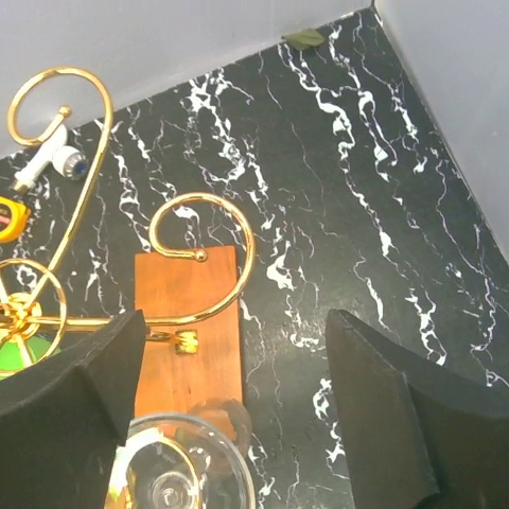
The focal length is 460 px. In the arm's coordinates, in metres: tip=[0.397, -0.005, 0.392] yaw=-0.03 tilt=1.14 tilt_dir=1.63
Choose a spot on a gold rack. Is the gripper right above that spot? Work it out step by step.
Gold rack: pixel (13, 315)
Spot straight below the gripper: (295, 362)
Offset right in the image ≈ -0.121 m
Offset up in the image ≈ 0.011 m
Image right, in the arm's axes = (cos(yaw), sin(yaw)) = (cos(-0.03), sin(-0.03)) = (1.000, -0.030)
Image up, in the arm's axes = (-sin(yaw), cos(yaw)) = (0.030, 1.000)
Move = offset right × image right + offset up × image up = -0.121 × (1.000, -0.030) + 0.011 × (0.030, 1.000) = (-0.121, 0.015) m
Target = tip + move = (0.397, -0.005) + (-0.121, 0.015) = (0.276, 0.010) m
Distance to move = √((-0.121)² + 0.015²) = 0.122 m
Lined up (within 0.02 m)? 0.122 ≥ 0.02, so no
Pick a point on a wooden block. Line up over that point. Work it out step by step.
Wooden block: pixel (181, 285)
Spot straight below the gripper: (295, 362)
Offset right in the image ≈ -0.126 m
Offset up in the image ≈ 0.086 m
Image right, in the arm's axes = (cos(yaw), sin(yaw)) = (cos(-0.03), sin(-0.03)) = (1.000, -0.030)
Image up, in the arm's axes = (-sin(yaw), cos(yaw)) = (0.030, 1.000)
Move = offset right × image right + offset up × image up = -0.126 × (1.000, -0.030) + 0.086 × (0.030, 1.000) = (-0.123, 0.090) m
Target = tip + move = (0.397, -0.005) + (-0.123, 0.090) = (0.274, 0.085) m
Distance to move = √((-0.123)² + 0.090²) = 0.152 m
Lined up before the move (within 0.02 m)? 0.152 ≥ 0.02, so no
